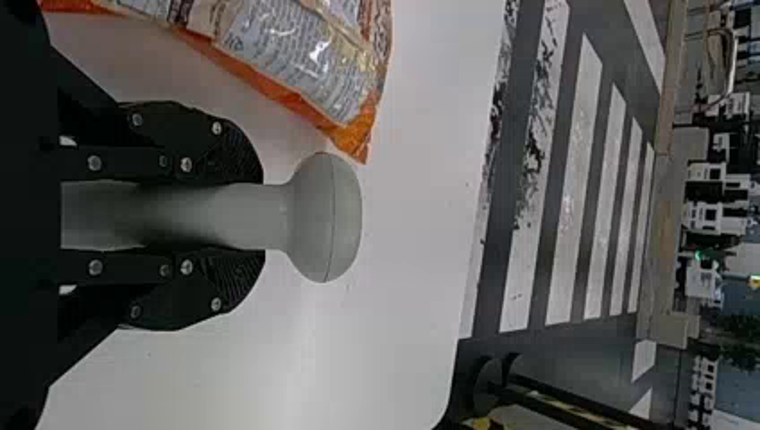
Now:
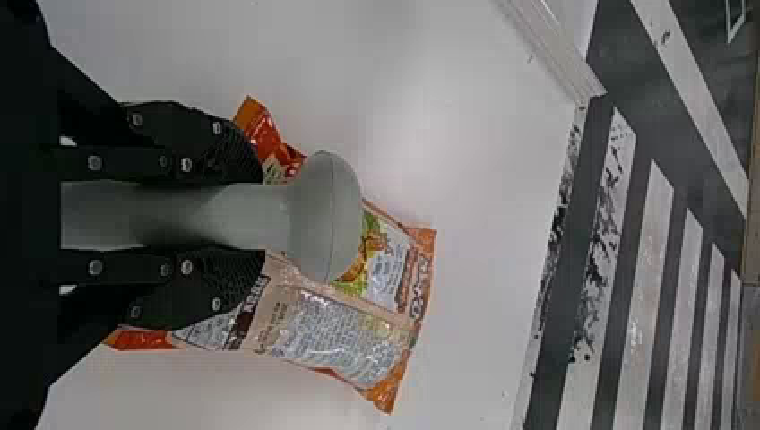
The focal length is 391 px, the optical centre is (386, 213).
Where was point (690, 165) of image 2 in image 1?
[617, 40]
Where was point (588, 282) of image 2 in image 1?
[528, 155]
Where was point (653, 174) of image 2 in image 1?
[584, 48]
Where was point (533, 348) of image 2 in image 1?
[481, 219]
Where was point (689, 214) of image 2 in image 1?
[614, 89]
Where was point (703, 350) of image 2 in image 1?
[623, 213]
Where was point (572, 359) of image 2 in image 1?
[516, 226]
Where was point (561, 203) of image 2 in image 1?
[501, 77]
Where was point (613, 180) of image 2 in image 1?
[549, 53]
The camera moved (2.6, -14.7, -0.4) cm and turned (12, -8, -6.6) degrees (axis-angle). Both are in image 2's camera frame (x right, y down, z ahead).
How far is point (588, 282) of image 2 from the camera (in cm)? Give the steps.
In image 1: (528, 155)
Lens distortion: small
Without the rotation = (528, 155) rotated by (-12, 8, 6.6) degrees = (594, 257)
Shift in y = 257 − 282 = -25 px
Pixels from centre = 257 − 213 = 44 px
Depth = (focal length × move down − pixels from centre × move ahead) ÷ shift = (391 × (-14.7) − 44 × (-0.4)) ÷ (-25) = (-5747.7 − (-17.6)) ÷ (-25) = -5730.1 ÷ (-25) = 229.2 cm
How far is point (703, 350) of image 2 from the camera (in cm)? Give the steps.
In image 1: (623, 213)
Lens distortion: small
Without the rotation = (623, 213) rotated by (-12, 8, 6.6) degrees = (708, 335)
Shift in y = 335 − 350 = -15 px
Pixels from centre = 335 − 213 = 122 px
Depth = (focal length × move down − pixels from centre × move ahead) ÷ shift = (391 × (-14.7) − 122 × (-0.4)) ÷ (-15) = (-5747.7 − (-48.8)) ÷ (-15) = -5698.9 ÷ (-15) = 379.9 cm
